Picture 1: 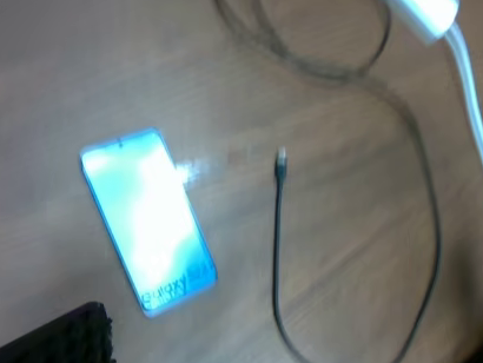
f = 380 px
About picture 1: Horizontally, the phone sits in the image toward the left.
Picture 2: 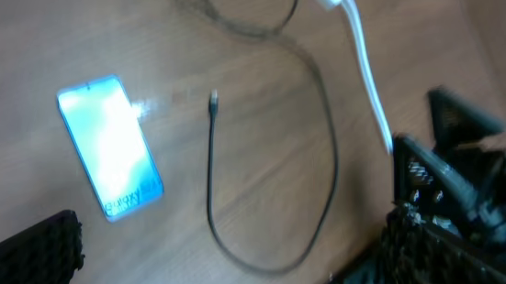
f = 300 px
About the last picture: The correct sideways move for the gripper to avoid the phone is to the right.
